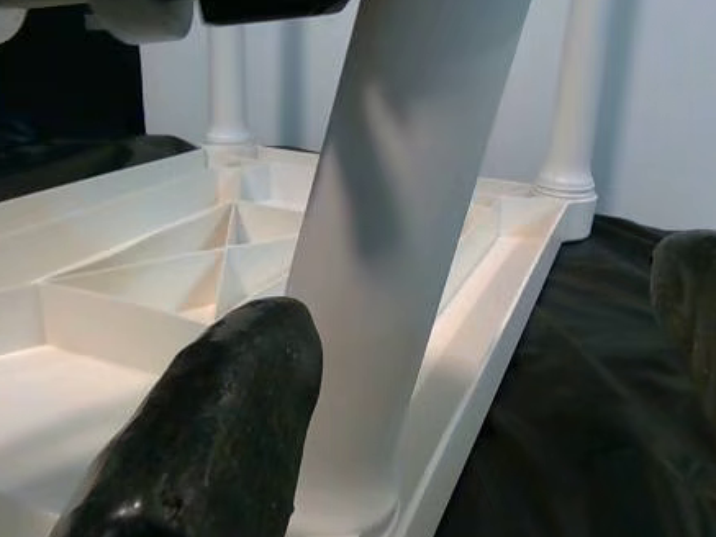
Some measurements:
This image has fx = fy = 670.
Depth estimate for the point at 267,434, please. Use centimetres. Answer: 7.4
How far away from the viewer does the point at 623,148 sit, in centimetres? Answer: 64.2
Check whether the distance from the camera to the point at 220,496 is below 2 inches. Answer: No.
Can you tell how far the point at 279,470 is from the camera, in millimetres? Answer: 75
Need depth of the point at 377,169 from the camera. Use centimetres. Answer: 14.6
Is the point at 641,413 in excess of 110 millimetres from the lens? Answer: Yes.
